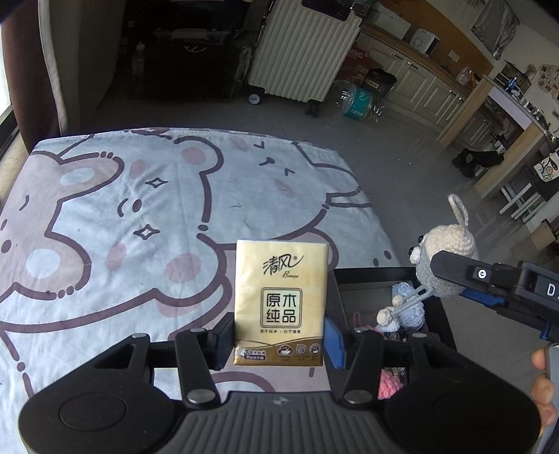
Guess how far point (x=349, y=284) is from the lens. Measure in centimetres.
35.7 cm
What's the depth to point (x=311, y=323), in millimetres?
135 mm
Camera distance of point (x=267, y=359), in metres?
0.130 m
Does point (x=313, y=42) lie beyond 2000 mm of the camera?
nope
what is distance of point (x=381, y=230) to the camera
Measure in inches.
19.9 in
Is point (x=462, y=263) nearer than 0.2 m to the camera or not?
yep
